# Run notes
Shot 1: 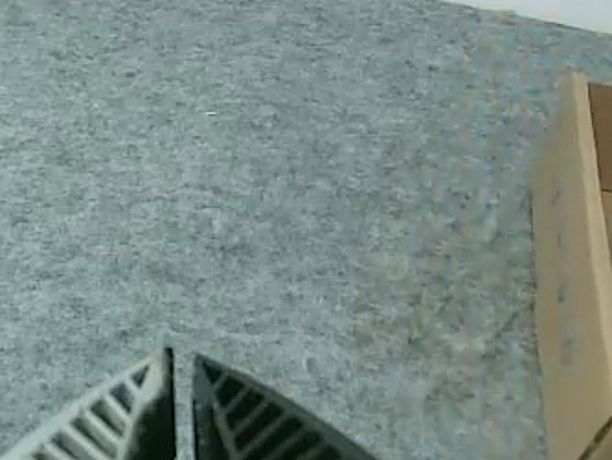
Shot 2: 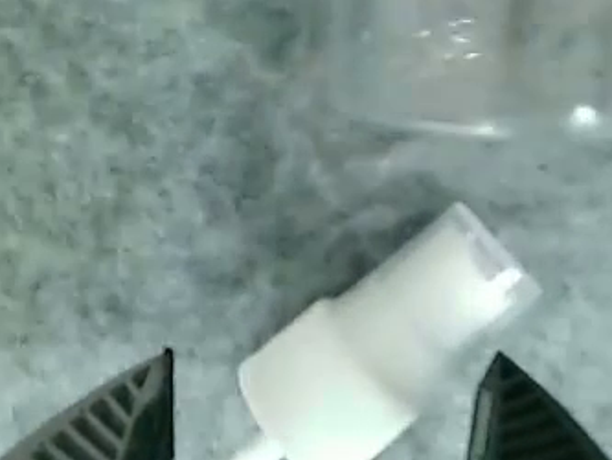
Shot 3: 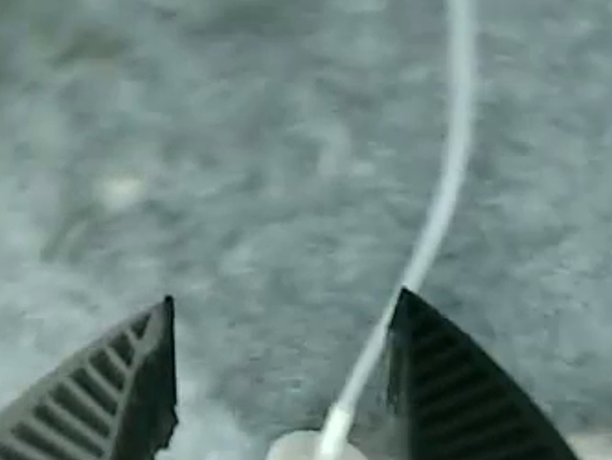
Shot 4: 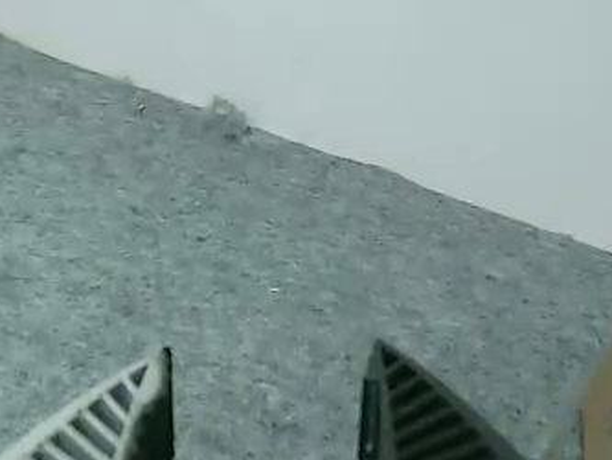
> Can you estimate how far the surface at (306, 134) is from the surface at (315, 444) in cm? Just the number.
27.9
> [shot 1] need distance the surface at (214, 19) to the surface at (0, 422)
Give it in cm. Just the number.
28.8
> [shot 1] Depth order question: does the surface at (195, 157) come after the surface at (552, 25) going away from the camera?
Nope
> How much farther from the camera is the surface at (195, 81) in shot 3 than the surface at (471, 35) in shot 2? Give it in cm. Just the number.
2.6
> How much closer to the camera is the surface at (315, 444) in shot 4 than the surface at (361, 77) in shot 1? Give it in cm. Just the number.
22.6
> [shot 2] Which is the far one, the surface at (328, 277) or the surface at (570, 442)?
surface at (328, 277)
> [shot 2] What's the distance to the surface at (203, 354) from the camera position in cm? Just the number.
13.6
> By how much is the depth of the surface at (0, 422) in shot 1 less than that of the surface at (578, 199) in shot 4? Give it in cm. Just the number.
17.0
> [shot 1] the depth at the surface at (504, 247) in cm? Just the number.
41.0
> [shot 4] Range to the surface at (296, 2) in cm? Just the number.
47.8
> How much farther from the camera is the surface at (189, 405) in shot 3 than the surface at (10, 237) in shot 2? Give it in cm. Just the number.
5.2
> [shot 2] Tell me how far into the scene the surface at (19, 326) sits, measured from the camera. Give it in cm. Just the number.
13.2
